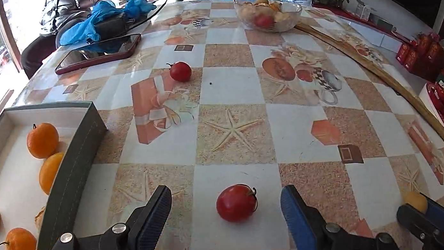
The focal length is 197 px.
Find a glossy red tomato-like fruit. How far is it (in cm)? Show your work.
Position in the image: (237, 203)
Edges: (216, 205), (257, 201)
Size in the image = √((257 - 216)² + (205 - 201)²) = 41 px
Real size ≈ 2.5 cm
Depth = focal length × real size / size in the image = 197 × 2.5 / 41 = 12.0 cm
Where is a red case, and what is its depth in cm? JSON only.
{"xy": [99, 53], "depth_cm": 24.8}
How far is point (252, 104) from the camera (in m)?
0.19
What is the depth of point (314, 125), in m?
0.17
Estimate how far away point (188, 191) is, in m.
0.13
